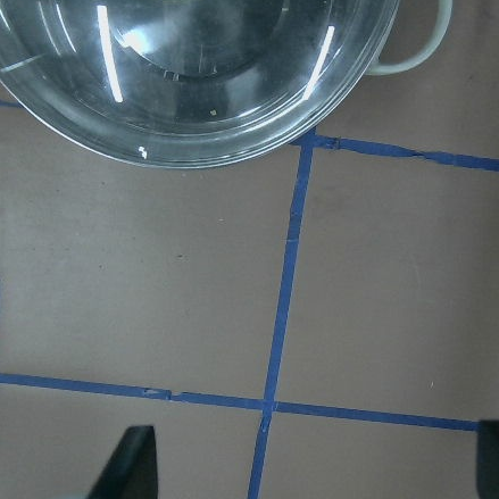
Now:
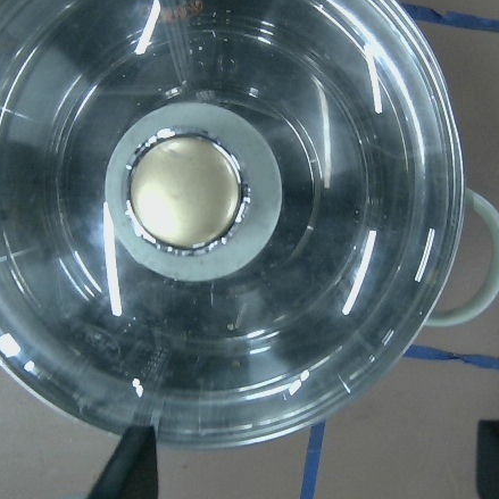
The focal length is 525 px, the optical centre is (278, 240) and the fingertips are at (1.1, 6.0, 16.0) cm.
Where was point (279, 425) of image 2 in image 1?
[254, 151]
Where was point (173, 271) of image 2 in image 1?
out of view
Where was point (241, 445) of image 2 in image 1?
[221, 165]
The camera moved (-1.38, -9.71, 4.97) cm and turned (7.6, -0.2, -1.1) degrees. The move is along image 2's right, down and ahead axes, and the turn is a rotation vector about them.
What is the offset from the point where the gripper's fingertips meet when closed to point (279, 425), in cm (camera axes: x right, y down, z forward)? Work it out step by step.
In image 1: (254, 151)
Lens distortion: small
Without the rotation = (254, 151) rotated by (-7.6, 0.2, 1.1) degrees = (257, 221)
Parallax in y = 221 - 425 = -204 px
Pixels from centre = 221 - 240 = -19 px
Depth = (focal length * move down - pixels from centre * move ahead) / parallax = (525 * (-9.71) - (-19) * 4.97) / (-204) = (-5097.75 - (-94.43)) / (-204) = -5003.32 / (-204) = 24.5 cm
Right of the camera = (x - centre x) * depth / focal length = (279 - 278) * 24.5 / 525 = 0.0 cm
Down from the camera = (y - centre y) * depth / focal length = (425 - 240) * 24.5 / 525 = 8.6 cm
Offset = (right, down, depth) - fingertips = (0.0, 8.6, 24.5) - (1.1, 6.0, 16.0) = (-1.1, 2.6, 8.5) cm
Between the fingers? no
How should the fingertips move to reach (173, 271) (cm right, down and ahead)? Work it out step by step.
In image 1: out of view, so can't triangulate
Depth by eye: about 19.9 cm
Right of the camera = (x - centre x) * depth / focal length = (173 - 278) * 19.9 / 525 = -4.0 cm
Down from the camera = (y - centre y) * depth / focal length = (271 - 240) * 19.9 / 525 = 1.2 cm
Offset = (right, down, depth) - fingertips = (-4.0, 1.2, 19.9) - (1.1, 6.0, 16.0) = (-5.1, -4.8, 3.9) cm
Between the fingers? no
